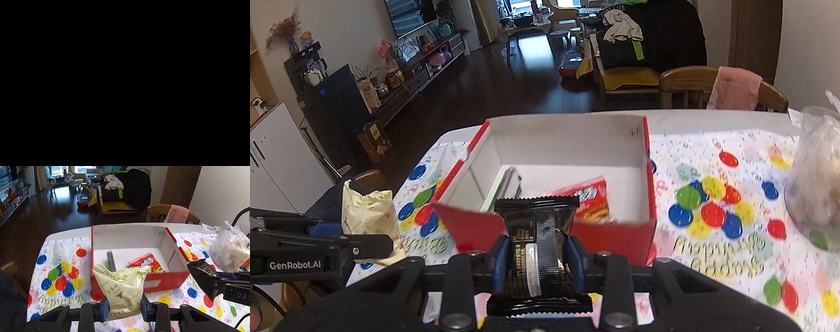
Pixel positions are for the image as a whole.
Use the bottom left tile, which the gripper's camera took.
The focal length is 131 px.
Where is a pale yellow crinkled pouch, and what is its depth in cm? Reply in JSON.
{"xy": [121, 289], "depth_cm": 13.1}
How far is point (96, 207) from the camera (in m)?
1.963
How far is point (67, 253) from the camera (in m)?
0.460
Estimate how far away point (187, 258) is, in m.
0.357
